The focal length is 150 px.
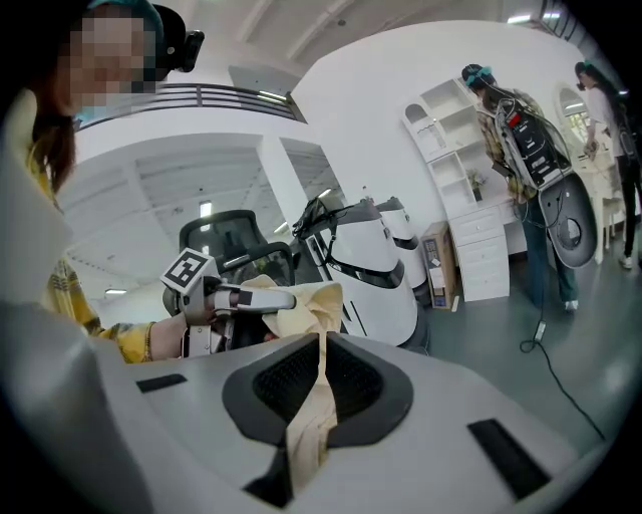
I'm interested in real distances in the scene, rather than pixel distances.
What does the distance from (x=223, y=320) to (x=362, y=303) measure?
2.340 ft

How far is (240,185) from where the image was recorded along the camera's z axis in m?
2.435

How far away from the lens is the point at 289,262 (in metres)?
0.686

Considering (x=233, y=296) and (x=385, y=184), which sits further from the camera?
(x=385, y=184)

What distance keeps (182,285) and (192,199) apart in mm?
2891

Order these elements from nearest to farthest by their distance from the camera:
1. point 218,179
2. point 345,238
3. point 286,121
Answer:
point 345,238 < point 286,121 < point 218,179

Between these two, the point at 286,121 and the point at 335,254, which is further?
the point at 286,121

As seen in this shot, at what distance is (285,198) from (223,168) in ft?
4.243

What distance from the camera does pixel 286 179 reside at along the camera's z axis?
1.464m

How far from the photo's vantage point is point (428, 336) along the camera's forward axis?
2.739 ft

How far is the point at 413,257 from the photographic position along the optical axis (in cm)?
122.1

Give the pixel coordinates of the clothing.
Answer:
(313, 413)

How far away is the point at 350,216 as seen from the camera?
0.760m

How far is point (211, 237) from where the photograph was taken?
0.431 m

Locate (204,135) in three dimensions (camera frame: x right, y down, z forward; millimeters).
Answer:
(-1100, -1139, 968)

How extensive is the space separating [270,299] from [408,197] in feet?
5.933

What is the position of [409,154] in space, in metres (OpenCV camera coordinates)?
(0.937, -1.100, 1.306)

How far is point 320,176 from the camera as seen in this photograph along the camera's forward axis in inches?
134.77
